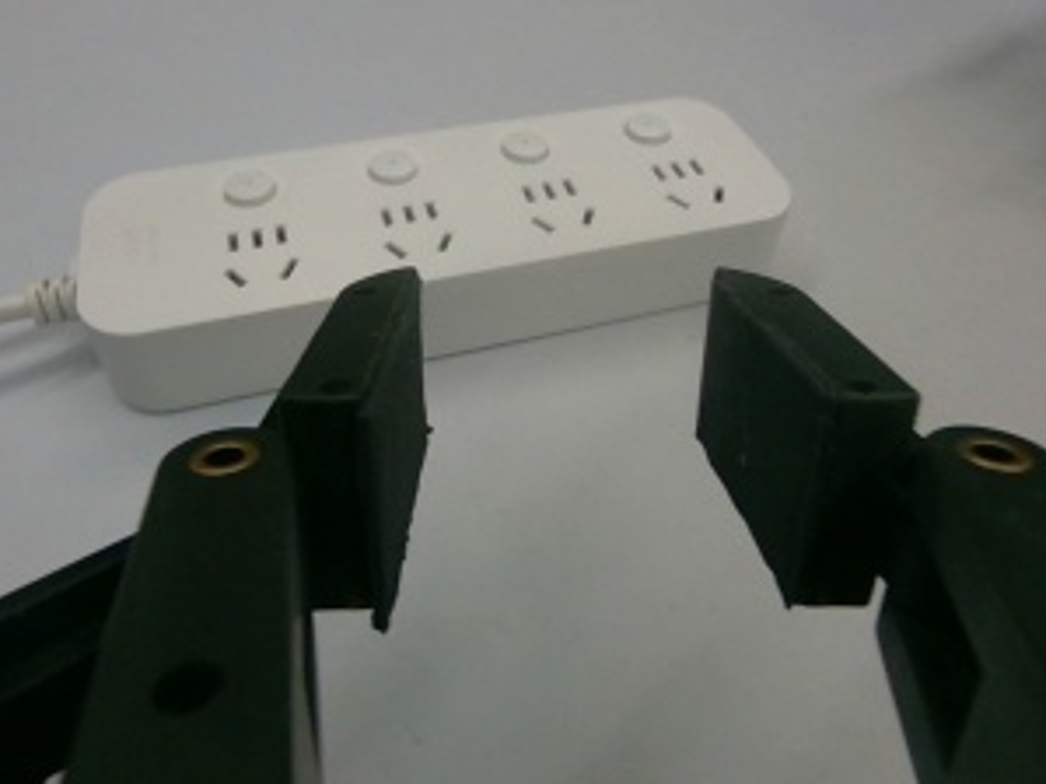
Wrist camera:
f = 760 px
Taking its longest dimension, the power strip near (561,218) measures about 0.200 metres.
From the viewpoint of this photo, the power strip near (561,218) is 0.216 metres away.
